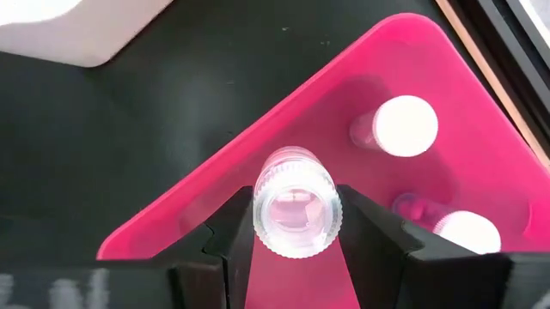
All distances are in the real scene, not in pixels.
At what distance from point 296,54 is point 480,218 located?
0.425ft

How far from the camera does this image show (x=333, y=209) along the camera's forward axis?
0.094m

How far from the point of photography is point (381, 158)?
17.4cm

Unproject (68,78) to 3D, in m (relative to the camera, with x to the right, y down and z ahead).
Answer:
(-0.135, -0.049, 0.183)

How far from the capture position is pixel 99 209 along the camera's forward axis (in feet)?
0.613

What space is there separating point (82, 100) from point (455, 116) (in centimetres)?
23.1

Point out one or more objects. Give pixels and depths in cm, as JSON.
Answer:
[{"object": "medicine bottle", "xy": [294, 211], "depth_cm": 9.7}, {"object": "red bin", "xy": [481, 172], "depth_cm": 16.3}]

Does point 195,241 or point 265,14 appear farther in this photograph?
point 265,14

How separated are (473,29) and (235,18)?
146mm

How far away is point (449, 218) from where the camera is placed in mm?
121

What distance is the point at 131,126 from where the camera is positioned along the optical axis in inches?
7.20

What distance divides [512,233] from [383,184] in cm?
8.1

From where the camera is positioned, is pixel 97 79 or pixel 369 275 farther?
pixel 97 79

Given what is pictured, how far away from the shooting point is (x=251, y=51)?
0.580 ft

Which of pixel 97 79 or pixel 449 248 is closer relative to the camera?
pixel 449 248

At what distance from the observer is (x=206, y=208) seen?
0.590ft

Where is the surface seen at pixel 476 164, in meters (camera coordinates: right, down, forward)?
(0.120, 0.007, 0.163)

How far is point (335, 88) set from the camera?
0.170m
